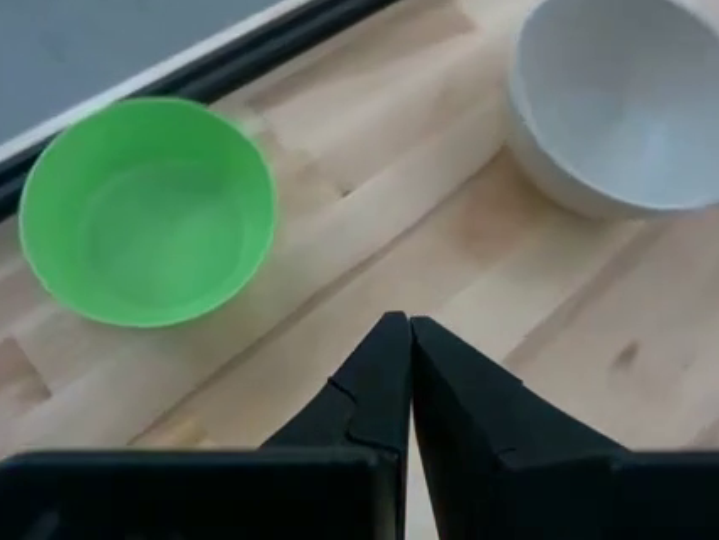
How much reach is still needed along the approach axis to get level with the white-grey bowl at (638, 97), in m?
0.298 m along the approach axis.

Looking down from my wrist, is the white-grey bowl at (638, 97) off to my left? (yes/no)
no

